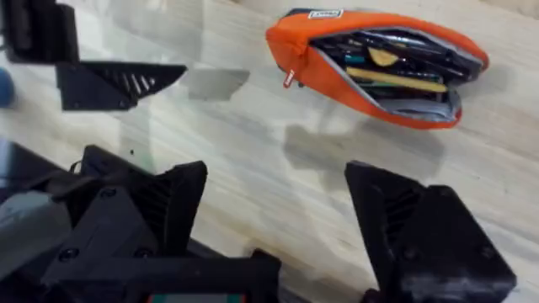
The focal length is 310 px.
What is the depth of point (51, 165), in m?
0.557
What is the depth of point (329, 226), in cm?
43.7
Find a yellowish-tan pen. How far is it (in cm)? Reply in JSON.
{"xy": [396, 80], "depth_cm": 33.9}
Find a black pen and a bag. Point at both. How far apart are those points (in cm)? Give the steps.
Black pen: pixel (383, 44), depth ~ 33.1 cm
Bag: pixel (337, 77), depth ~ 30.8 cm
Gap across the image ~ 6.8 cm
Depth gap = 33.1 - 30.8 = 2.3 cm
Straight-line distance = sqrt(gap across the image**2 + depth gap**2) = sqrt(6.8**2 + 2.3**2) = 7.2 cm
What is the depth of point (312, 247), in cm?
45.0
